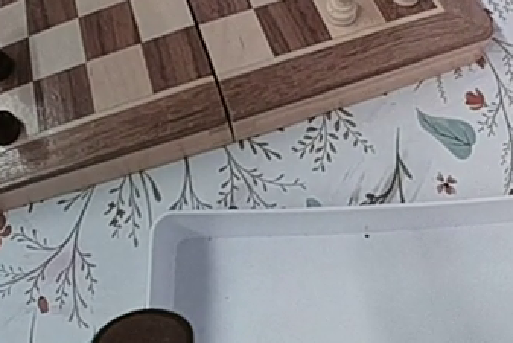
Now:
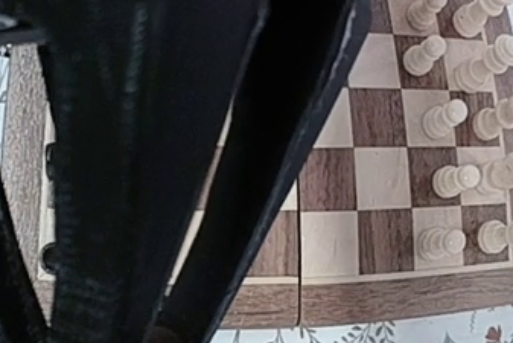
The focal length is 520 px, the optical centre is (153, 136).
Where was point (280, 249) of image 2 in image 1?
[188, 58]
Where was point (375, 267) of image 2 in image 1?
[289, 46]
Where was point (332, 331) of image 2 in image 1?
[285, 137]
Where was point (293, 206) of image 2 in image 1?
[190, 23]
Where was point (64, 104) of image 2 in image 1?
moved
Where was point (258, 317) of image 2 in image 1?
[183, 121]
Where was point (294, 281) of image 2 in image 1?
[210, 80]
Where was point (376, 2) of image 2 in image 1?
out of view
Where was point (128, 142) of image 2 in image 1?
moved
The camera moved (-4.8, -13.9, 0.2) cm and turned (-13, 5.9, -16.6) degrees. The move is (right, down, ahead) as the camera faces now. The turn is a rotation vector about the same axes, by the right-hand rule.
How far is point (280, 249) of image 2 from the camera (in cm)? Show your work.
Same point in image 1: (188, 58)
Lens distortion: too large to triangulate
Estimated depth: about 23.0 cm
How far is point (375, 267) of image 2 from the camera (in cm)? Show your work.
Same point in image 1: (289, 46)
Lens distortion: too large to triangulate
Estimated depth: about 22.6 cm
